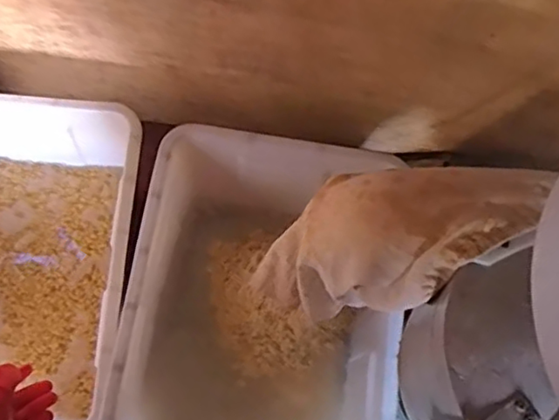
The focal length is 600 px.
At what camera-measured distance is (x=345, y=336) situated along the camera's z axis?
1.122 metres

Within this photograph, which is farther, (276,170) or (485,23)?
(276,170)

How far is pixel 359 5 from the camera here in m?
0.860

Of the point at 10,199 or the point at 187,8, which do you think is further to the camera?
the point at 10,199

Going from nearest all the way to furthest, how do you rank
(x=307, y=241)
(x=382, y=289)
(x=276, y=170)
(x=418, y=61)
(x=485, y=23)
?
(x=382, y=289), (x=307, y=241), (x=485, y=23), (x=418, y=61), (x=276, y=170)

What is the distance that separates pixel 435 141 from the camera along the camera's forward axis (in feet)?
4.134

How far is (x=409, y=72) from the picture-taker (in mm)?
1015

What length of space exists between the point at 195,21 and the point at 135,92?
301 millimetres

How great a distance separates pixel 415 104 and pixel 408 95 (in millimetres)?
35

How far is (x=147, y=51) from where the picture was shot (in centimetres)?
106.5

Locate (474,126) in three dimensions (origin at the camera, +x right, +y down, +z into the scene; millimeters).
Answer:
(354, -150, 1152)

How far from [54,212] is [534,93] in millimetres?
870

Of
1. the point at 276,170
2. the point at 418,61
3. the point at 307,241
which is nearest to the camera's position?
the point at 307,241

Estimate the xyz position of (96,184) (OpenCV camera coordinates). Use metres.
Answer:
(-0.365, -0.051, 1.166)

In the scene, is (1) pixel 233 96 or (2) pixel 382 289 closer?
(2) pixel 382 289

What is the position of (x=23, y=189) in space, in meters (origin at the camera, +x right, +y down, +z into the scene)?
(-0.517, -0.042, 1.163)

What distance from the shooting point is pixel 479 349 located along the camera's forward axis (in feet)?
1.953

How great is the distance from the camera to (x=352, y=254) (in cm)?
68.2

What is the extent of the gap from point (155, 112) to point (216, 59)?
10.30 inches

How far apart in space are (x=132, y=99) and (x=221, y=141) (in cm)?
28.4

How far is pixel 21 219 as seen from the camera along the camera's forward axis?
3.707ft

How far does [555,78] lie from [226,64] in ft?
1.680

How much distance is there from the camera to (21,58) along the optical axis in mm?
1118
